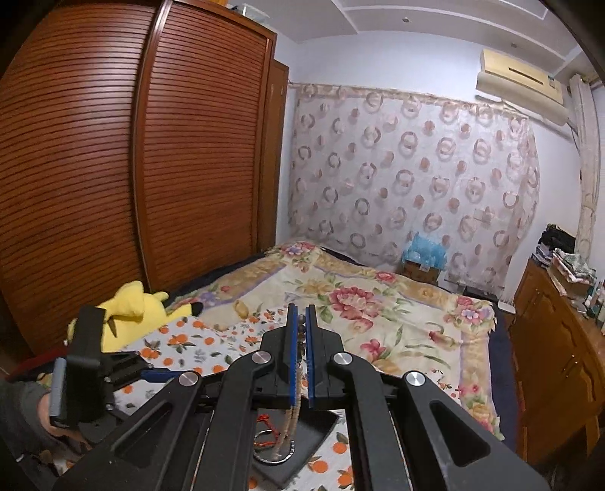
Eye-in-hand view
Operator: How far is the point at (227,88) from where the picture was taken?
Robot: Approx. 87.4cm
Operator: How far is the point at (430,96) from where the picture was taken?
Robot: Approx. 134.3cm
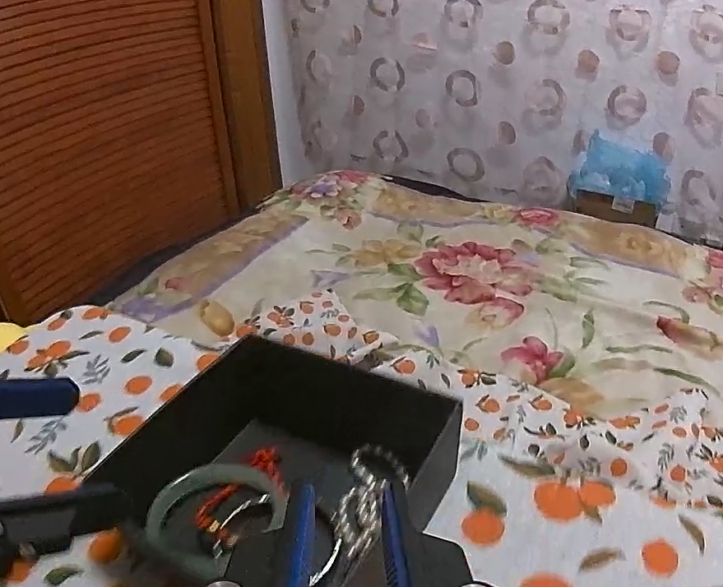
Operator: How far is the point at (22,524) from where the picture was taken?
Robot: Approx. 11.2cm
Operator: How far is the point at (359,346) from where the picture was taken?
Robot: Approx. 76.2cm
